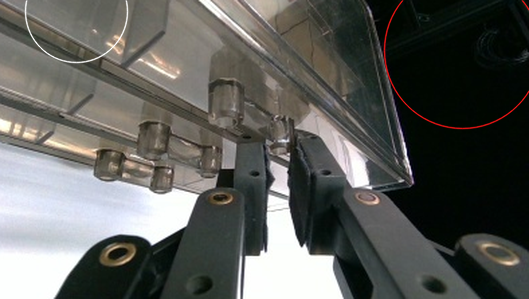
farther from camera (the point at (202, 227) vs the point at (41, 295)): point at (41, 295)
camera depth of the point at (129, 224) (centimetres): 13
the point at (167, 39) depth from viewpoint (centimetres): 7
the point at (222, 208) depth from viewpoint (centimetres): 7
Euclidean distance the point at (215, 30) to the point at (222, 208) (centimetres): 4
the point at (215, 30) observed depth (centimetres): 7
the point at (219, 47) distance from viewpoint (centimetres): 7
